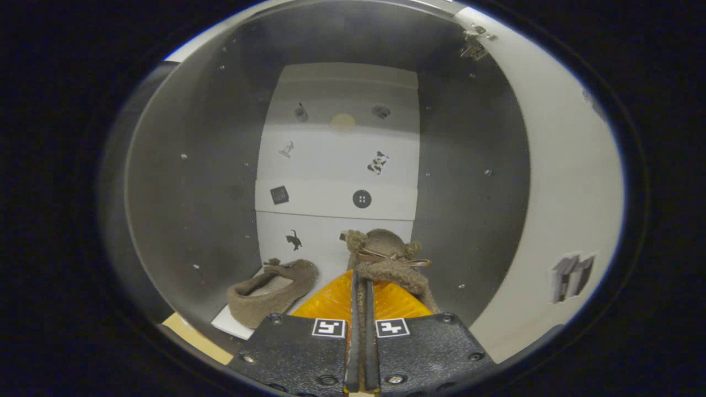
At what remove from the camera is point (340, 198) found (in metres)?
0.36

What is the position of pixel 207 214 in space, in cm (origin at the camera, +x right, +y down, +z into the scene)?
(-21.6, 1.5, 19.3)

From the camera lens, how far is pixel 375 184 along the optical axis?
1.180 ft

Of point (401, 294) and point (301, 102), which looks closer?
point (401, 294)

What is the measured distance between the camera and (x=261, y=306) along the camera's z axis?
167 millimetres

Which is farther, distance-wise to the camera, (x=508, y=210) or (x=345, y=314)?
(x=508, y=210)

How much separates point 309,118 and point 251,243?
13.01 inches

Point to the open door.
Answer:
(557,209)

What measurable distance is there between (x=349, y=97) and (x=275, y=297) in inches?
17.66

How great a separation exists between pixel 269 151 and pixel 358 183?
0.21 meters

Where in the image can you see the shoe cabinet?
[187,182]

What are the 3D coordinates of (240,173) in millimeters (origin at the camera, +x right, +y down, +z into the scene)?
(-215, -67, 275)

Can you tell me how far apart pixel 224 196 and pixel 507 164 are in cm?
37.1

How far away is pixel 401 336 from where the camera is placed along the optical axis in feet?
0.18

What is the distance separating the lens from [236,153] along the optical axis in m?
0.25

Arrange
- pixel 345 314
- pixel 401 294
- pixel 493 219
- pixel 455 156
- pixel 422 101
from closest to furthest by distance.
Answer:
pixel 345 314, pixel 401 294, pixel 493 219, pixel 455 156, pixel 422 101

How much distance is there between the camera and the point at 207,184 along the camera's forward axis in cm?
18.8

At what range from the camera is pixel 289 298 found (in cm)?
22.1

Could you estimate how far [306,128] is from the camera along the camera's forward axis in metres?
0.34
